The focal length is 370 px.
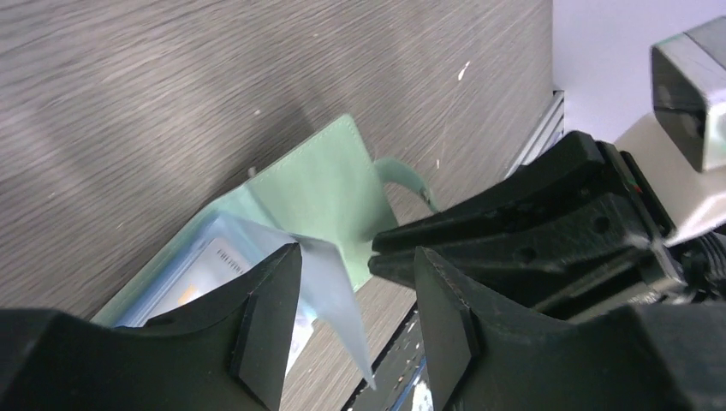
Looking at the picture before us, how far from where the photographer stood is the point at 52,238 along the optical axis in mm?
125

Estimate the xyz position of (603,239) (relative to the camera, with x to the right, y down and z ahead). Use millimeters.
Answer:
(95, 13, 145)

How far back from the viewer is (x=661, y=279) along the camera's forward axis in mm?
140

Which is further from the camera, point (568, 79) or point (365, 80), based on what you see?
point (568, 79)

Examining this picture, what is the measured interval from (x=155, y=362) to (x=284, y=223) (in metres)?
0.134

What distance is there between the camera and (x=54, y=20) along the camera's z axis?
0.117 metres

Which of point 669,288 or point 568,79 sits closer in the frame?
point 669,288

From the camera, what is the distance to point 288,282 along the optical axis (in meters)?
0.122

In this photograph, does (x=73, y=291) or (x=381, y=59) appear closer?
(x=73, y=291)

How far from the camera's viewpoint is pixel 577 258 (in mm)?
151

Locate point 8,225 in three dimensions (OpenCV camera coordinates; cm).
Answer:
(-11.2, 0.6, 11.6)

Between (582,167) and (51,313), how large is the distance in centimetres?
18.6

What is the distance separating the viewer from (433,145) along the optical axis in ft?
1.020

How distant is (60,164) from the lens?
0.123 metres

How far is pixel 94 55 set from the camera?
126 millimetres

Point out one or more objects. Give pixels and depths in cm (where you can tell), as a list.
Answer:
- see-through pocket leaf (336,295)
- pale card (210,267): 16.2 cm

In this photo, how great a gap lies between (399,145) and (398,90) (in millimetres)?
39

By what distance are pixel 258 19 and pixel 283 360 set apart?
14.8 centimetres
